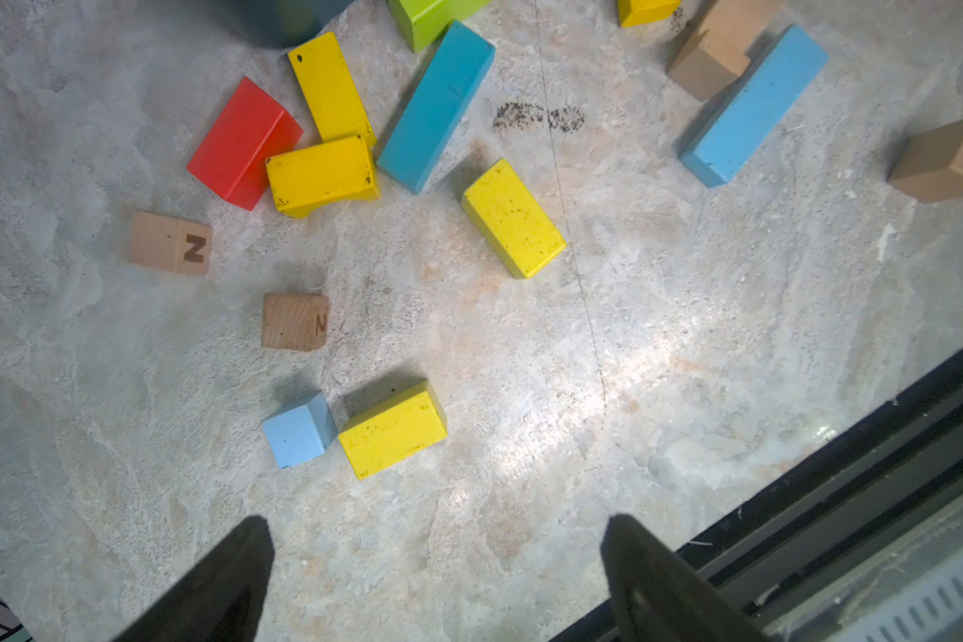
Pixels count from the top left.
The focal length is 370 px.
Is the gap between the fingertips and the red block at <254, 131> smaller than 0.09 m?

no

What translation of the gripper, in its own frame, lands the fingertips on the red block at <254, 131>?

0.100 m to the left / 0.082 m up / 0.162 m forward

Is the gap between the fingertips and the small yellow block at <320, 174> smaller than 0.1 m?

no

